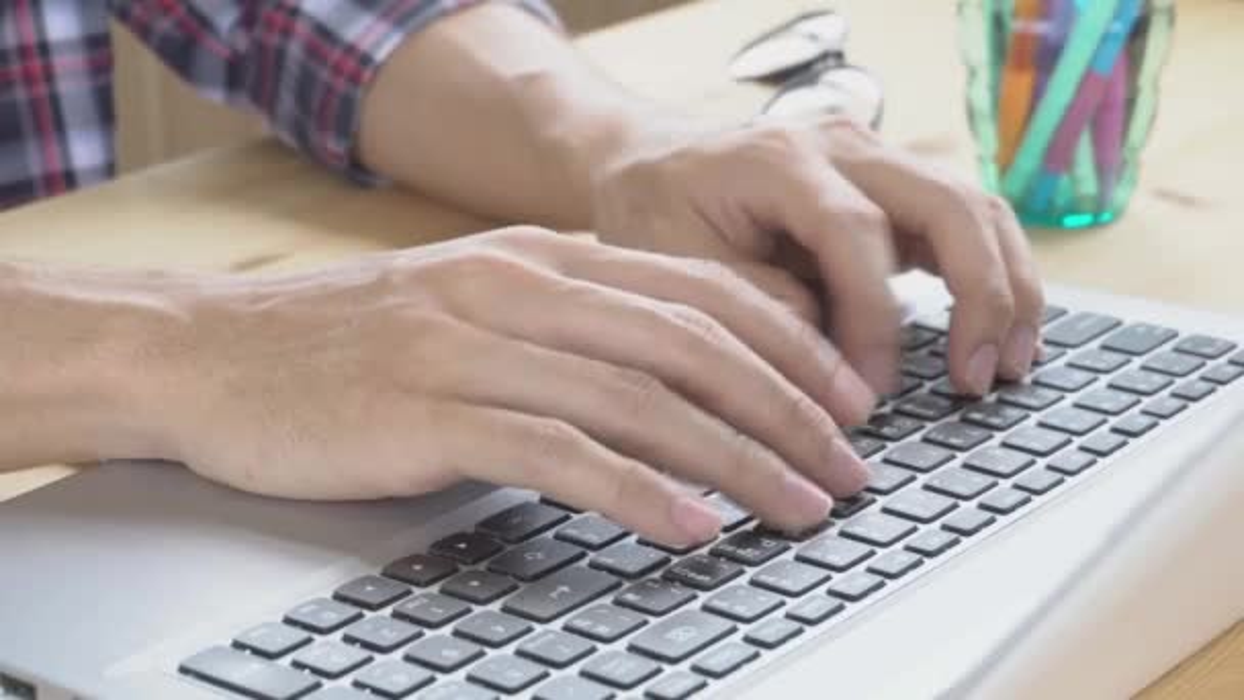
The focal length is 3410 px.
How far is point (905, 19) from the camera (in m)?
1.951
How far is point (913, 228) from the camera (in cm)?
139.5
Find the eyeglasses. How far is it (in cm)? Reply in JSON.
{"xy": [811, 70], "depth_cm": 172.4}
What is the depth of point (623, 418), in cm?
120.7
